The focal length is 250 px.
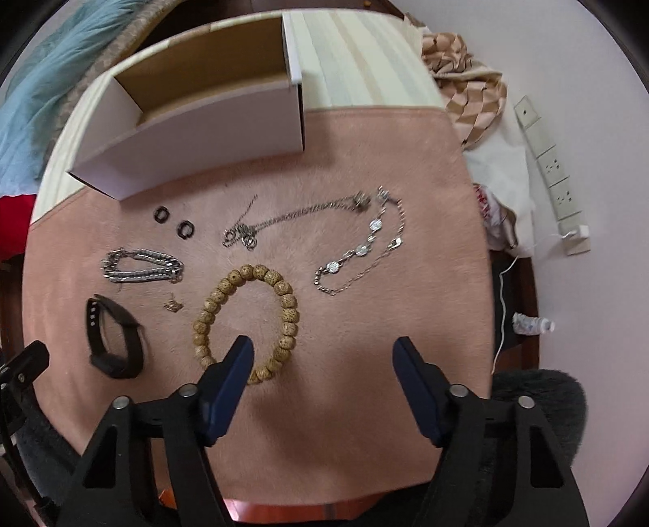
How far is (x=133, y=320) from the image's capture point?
15.0 centimetres

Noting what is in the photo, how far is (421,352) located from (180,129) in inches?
8.53

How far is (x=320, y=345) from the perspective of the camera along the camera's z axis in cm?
15.7

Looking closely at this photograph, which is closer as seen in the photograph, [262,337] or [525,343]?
[262,337]

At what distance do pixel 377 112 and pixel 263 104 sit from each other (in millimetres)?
112

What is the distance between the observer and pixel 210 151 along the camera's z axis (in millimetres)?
152

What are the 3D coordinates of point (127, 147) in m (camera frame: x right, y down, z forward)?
(-0.131, -0.087, 0.113)

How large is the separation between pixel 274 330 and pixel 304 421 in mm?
66

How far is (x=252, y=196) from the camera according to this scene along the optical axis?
168 mm

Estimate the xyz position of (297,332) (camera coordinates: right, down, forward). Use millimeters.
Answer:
(-16, 36, 158)

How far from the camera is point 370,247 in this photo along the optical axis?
165 mm

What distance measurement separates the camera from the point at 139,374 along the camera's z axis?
150mm

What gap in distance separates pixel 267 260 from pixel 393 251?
3.32 inches

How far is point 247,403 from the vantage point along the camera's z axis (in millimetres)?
151

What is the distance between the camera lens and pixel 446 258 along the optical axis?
165mm

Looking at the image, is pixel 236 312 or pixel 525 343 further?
pixel 525 343
